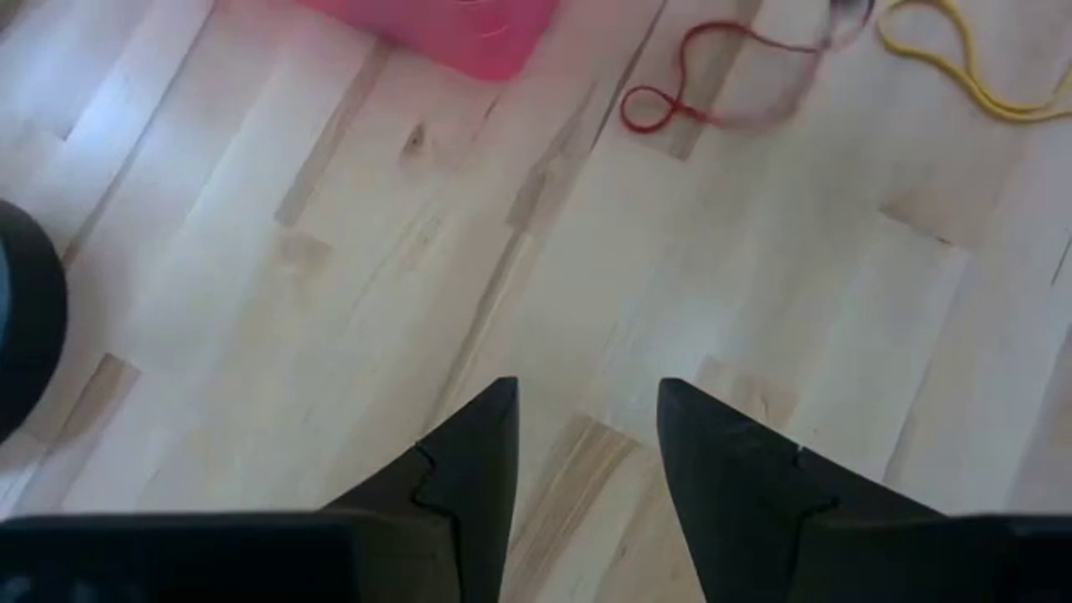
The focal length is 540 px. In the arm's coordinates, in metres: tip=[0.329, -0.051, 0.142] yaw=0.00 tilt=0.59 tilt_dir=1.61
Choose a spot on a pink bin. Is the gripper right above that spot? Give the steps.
Pink bin: pixel (478, 34)
Going straight down, the gripper lands at: (570, 423)
Error right in the image ≈ -0.040 m
Error up in the image ≈ 0.165 m
Image right, in the arm's axes = (cos(yaw), sin(yaw)) = (cos(0.00), sin(0.00)) = (1.000, 0.000)
Image up, in the arm's axes = (-sin(yaw), cos(yaw)) = (0.000, 1.000)
Move = error right * image right + error up * image up = -0.040 * (1.000, 0.000) + 0.165 * (0.000, 1.000) = (-0.040, 0.165) m
Target = tip + move = (0.329, -0.051) + (-0.040, 0.165) = (0.289, 0.114) m
Length of the move = sqrt((-0.040)^2 + 0.165^2) = 0.170 m
Lined up (within 0.02 m)? 0.170 >= 0.02, so no
